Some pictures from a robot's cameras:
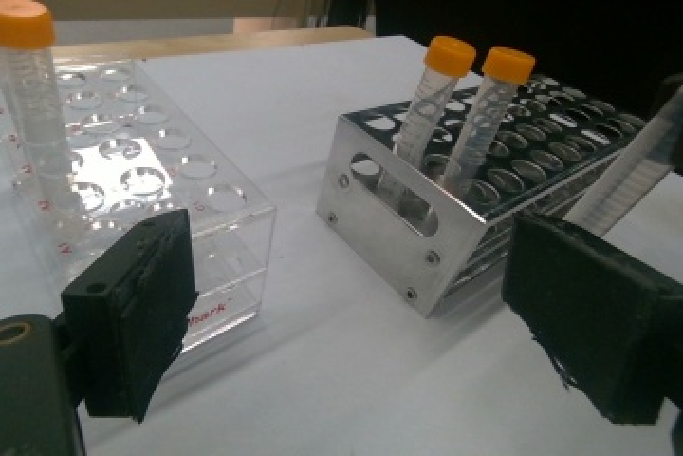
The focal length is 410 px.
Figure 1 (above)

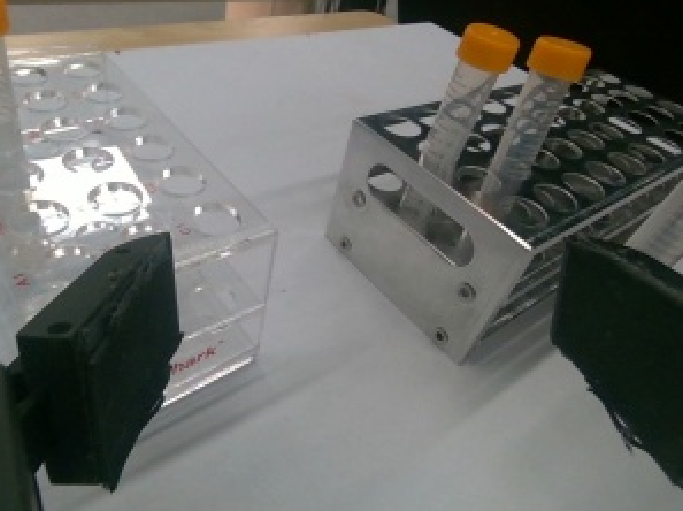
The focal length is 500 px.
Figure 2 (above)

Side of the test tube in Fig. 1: right.
